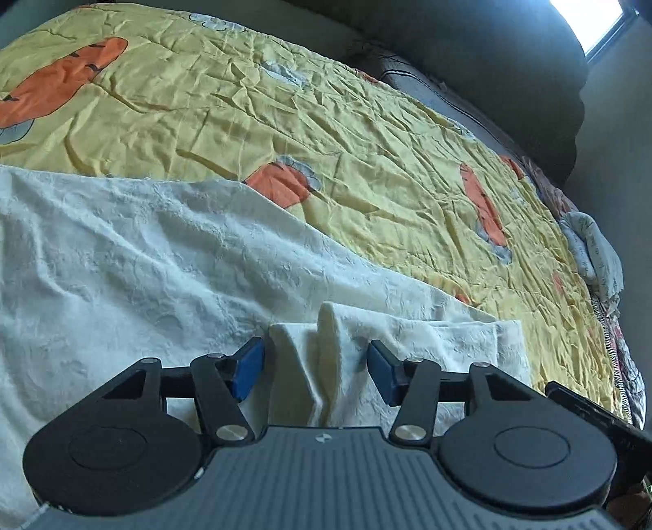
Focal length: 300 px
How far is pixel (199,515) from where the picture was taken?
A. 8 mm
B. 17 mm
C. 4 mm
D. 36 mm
D

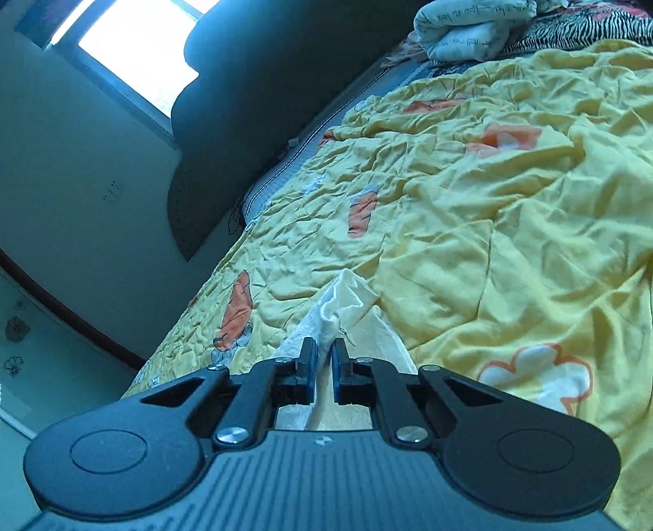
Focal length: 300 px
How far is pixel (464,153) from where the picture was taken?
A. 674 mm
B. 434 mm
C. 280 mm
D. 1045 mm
C

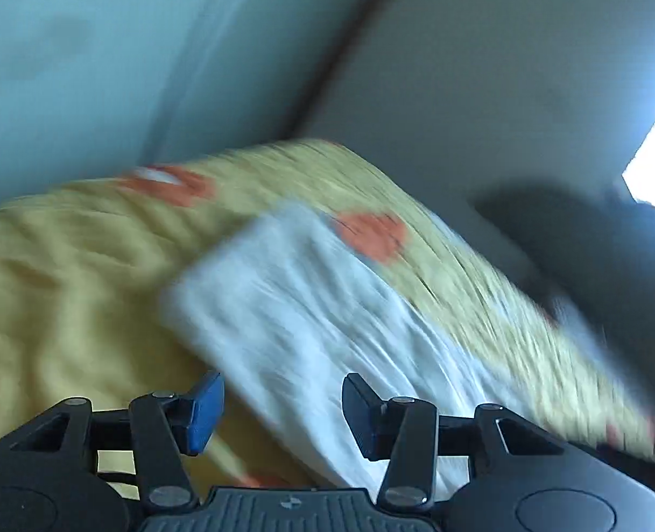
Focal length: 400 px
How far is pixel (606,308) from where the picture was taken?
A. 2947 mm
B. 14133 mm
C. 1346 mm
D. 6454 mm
C

